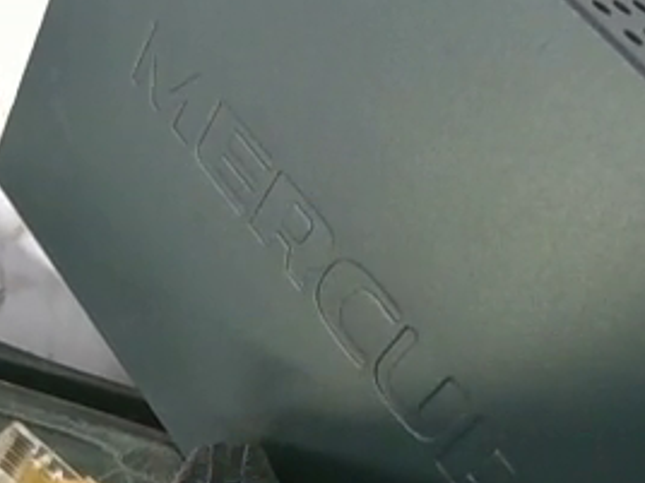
### For my depth test, please say which of point (x=6, y=462) and point (x=309, y=203) is the farther object.
Point (x=6, y=462)

### Depth to point (x=58, y=10), please. (Unit: mm)
160 mm

### For the log: distance between point (x=1, y=159) and point (x=58, y=10)? (Unit: mm)
36 mm

### Is it more than 110 mm from the camera to point (x=1, y=159)? (Y/N)
Y

